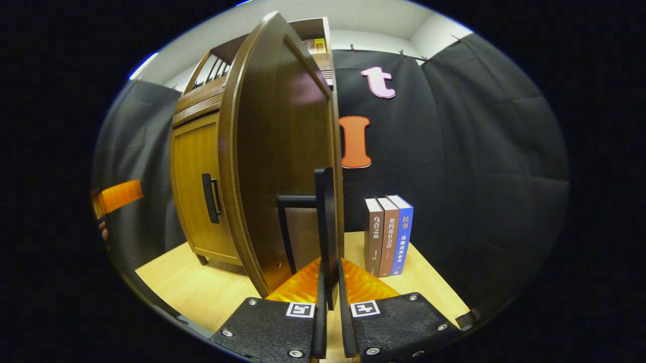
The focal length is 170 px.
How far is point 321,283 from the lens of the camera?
0.306ft

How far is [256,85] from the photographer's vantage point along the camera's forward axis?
0.337ft

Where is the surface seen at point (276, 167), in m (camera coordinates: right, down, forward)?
(-0.044, -0.019, 0.143)

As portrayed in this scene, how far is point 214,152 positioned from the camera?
0.358 m

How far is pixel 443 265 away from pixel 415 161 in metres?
0.827

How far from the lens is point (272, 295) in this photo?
0.254 feet

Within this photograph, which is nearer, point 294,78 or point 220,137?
point 220,137

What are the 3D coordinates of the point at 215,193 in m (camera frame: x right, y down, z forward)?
(-0.298, 0.026, 0.371)

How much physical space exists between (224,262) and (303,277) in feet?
2.156

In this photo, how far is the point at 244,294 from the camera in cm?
35.0

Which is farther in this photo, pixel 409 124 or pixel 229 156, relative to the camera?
pixel 409 124

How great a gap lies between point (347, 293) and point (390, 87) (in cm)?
106.3

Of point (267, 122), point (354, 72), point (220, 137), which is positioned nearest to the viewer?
point (220, 137)

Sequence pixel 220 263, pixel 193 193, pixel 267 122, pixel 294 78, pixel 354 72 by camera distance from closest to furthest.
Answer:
pixel 267 122 < pixel 294 78 < pixel 193 193 < pixel 220 263 < pixel 354 72

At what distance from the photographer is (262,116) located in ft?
0.389

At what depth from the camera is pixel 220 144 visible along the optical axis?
92 mm

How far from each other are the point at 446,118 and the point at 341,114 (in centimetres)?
65.6

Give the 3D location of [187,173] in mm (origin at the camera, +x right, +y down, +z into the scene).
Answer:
(-431, -44, 373)

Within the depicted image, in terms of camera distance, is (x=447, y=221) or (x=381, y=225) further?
(x=447, y=221)

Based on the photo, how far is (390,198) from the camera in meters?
0.495

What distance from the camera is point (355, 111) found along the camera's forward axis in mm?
782

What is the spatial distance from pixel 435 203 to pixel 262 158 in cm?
99.8
